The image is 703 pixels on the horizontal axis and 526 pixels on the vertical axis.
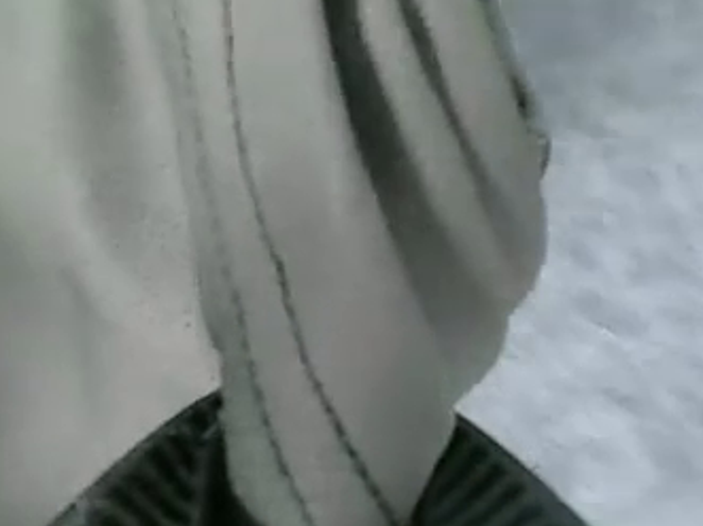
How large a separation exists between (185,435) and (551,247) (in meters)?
0.153

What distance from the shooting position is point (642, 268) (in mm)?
244

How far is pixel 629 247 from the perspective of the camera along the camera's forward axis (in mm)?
244

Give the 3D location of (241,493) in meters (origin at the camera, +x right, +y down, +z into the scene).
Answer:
(-0.013, 0.027, 0.112)

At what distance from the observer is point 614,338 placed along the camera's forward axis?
249 millimetres

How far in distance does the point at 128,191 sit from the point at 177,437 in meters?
0.089

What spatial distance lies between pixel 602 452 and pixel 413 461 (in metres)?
0.160

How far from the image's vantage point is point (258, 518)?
0.111m

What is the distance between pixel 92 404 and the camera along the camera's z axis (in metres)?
0.203

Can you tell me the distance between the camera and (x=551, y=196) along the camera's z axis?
24.6 cm

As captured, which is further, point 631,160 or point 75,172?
point 631,160

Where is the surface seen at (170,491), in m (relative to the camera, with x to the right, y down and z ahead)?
(-0.020, 0.025, 0.105)

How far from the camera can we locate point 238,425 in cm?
11.1

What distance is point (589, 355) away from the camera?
252mm

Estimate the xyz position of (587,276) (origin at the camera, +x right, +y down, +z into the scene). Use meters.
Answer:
(0.061, 0.004, 0.248)

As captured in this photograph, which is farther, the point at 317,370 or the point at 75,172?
the point at 75,172

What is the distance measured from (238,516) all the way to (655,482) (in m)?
0.173

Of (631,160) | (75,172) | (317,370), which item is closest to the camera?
(317,370)

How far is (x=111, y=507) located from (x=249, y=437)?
0.017 m

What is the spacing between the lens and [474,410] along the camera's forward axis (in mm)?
262

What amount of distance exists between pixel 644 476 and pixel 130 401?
139 mm

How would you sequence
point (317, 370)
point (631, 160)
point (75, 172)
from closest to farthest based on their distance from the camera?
point (317, 370) < point (75, 172) < point (631, 160)

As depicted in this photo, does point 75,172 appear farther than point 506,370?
No
